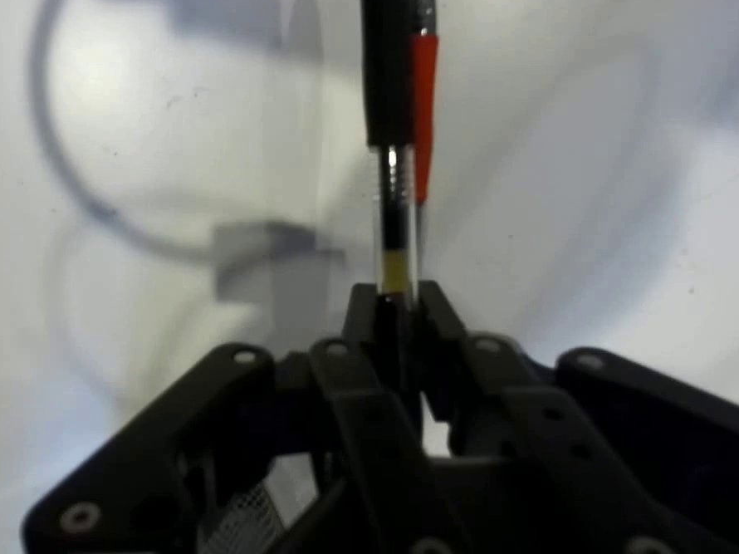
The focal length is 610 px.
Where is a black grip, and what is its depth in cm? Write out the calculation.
Position in the image: (380, 61)
Edge pixels: (363, 51), (411, 49)
Size in pixels = √((411 - 363)² + (51 - 49)²) = 48 px
Real size ≈ 1.1 cm
Depth = focal length × real size / size in pixels = 610 × 1.1 / 48 = 14.0 cm
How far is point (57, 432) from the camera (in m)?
0.224
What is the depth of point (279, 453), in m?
0.123
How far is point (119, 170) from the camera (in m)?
0.191
